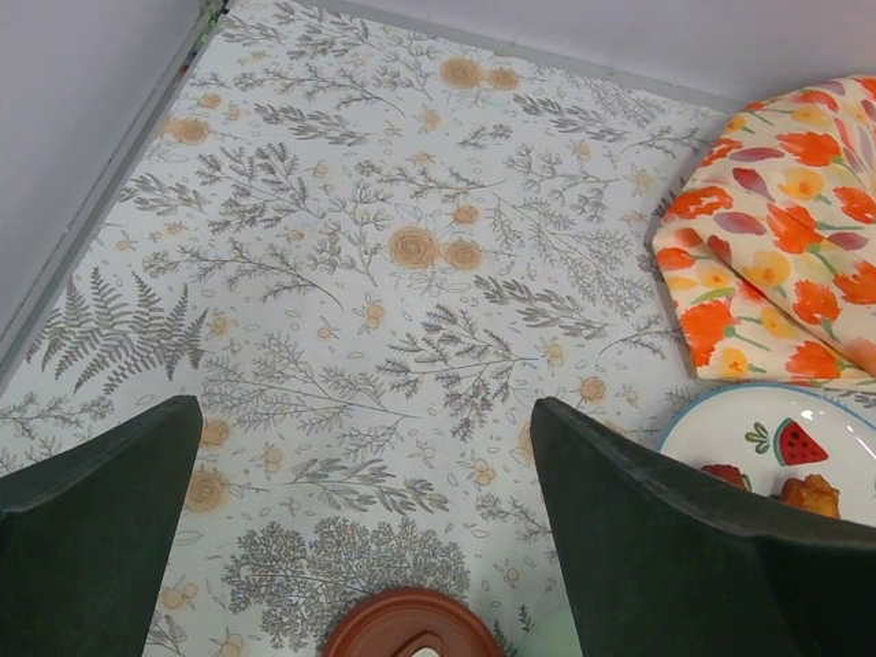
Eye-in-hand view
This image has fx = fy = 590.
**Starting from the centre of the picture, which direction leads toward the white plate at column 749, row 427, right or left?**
right

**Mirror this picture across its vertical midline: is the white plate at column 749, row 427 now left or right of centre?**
left

